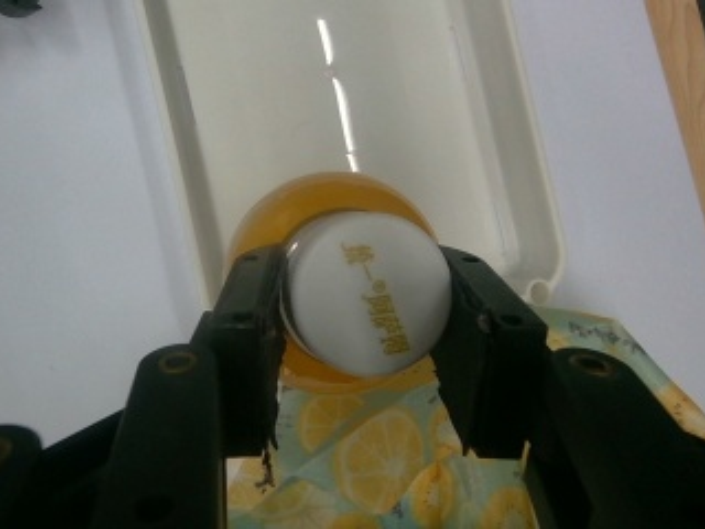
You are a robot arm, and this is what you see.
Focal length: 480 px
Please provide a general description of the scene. A black two-fingered gripper is positioned around a white lid marked with gold characters, with a round orange object directly behind it. A shallow off-white tray lies on a white surface, and a light blue-green material printed with lemon slices is visible below. A strip of wood-coloured surface appears at the upper right edge.
Guess how far point column 221, row 109 is from the lens. Use a full sentence. From the look of it, point column 221, row 109 is 26.9 cm from the camera.
Hey, which is nearer the camera, point column 611, row 243 or point column 335, row 139? Use a full sentence. In the comparison between point column 611, row 243 and point column 335, row 139, the closer to the camera is point column 335, row 139.
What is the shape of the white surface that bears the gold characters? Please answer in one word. Circular
How far does point column 560, row 375 lie from the point of view of this shot? Use a full sentence. The z-distance from the camera to point column 560, row 375 is 7.1 cm.
checking depth order, the white cap near column 369, row 292 or point column 474, row 76 nearer the camera? Use a full sentence. Of point column 474, row 76 and the white cap near column 369, row 292, the one nearer the lens is the white cap near column 369, row 292.
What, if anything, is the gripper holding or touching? A round white cap with gold lettering
